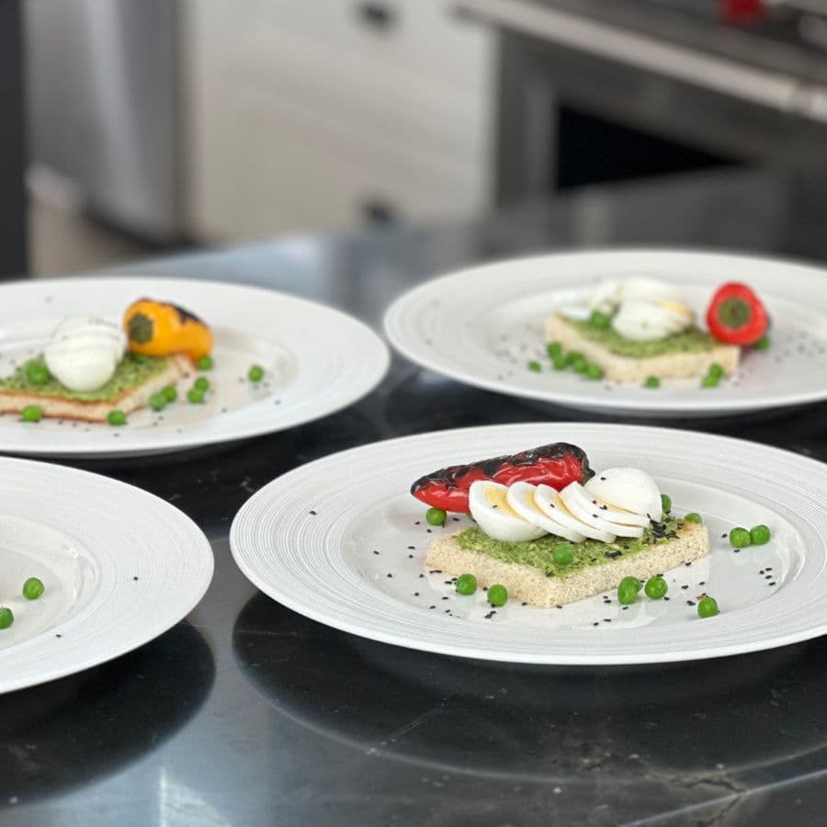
Need the closer of the roasted red pepper located at (506,473) and the roasted yellow pepper located at (165,330) to the camera.
Answer:
The roasted red pepper
What length does the slice of toast located at (569,583) have? No need to be exact.
Answer:
Approx. 12cm
Before I go further, how long is the roasted red pepper located at (506,473)? No need to be exact.
Answer:
Approx. 8cm
